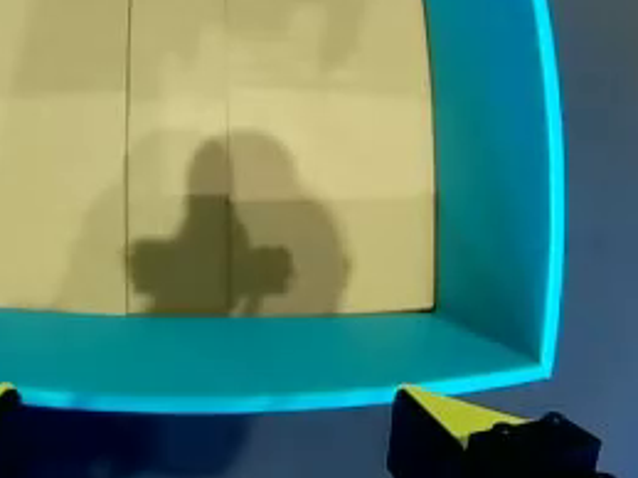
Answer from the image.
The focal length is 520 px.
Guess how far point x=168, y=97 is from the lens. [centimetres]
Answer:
roughly 32.0 centimetres
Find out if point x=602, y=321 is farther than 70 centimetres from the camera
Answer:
no
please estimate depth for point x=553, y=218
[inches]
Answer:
roughly 9.2 inches
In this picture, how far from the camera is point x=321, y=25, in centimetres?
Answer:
roughly 33.7 centimetres
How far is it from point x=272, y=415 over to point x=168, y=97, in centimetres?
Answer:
roughly 23.1 centimetres
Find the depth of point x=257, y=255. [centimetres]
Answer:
roughly 34.0 centimetres
